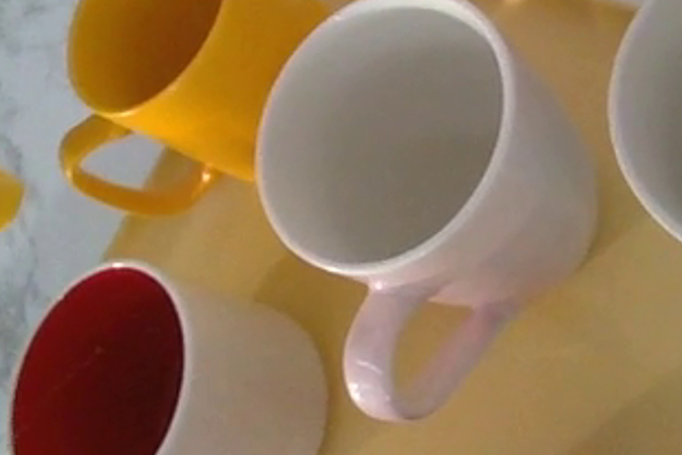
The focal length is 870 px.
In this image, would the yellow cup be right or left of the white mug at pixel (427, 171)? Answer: left
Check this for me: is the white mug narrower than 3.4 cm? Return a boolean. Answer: false
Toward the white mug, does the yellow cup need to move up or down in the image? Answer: down
